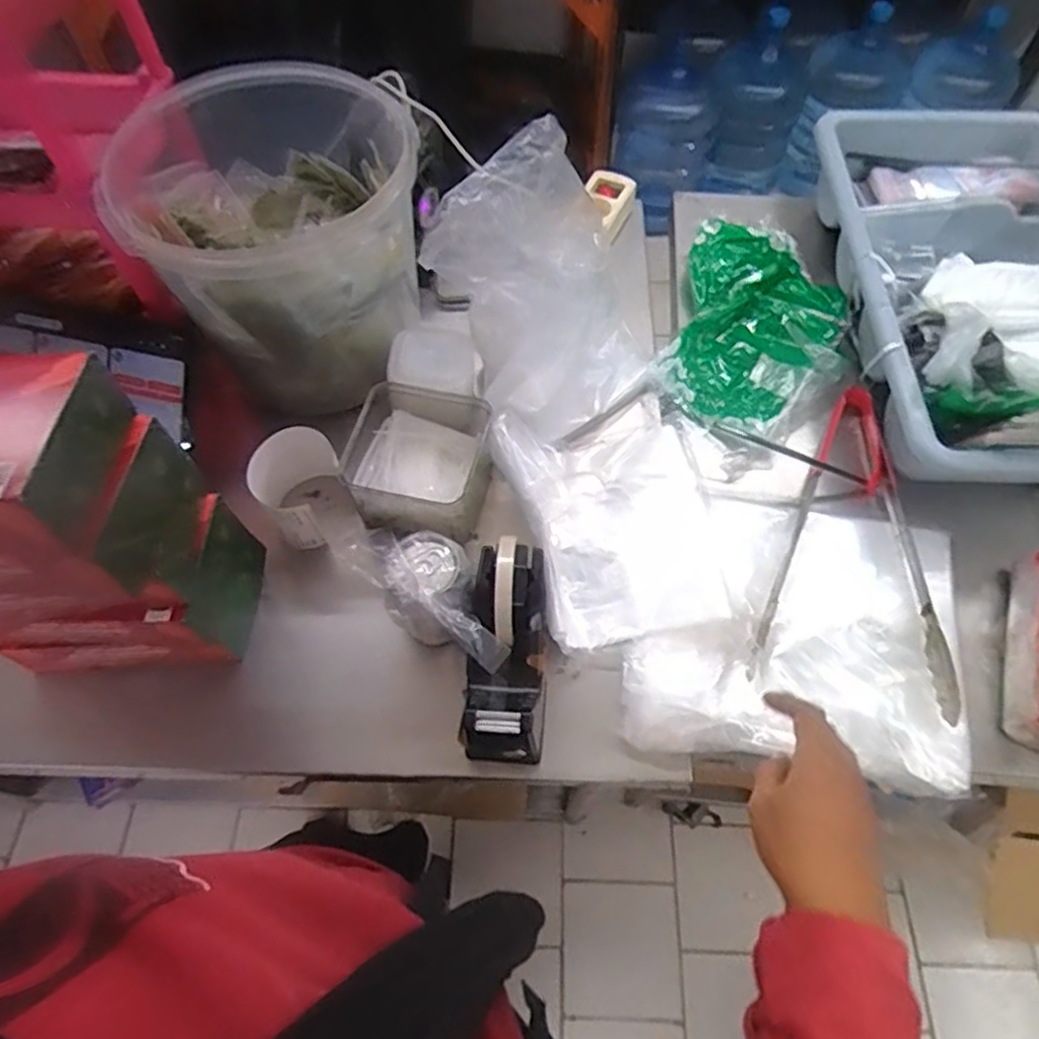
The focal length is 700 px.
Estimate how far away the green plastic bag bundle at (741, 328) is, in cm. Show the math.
Edges: (781, 231), (726, 429)
Physical span: about 22.3 cm
Span in the image = sqrt((781 - 726)^2 + (429 - 231)^2) = 205 px
Distance from the camera = focal length * physical span / span in the image = 700 * 22.3 / 205 = 76.1 cm
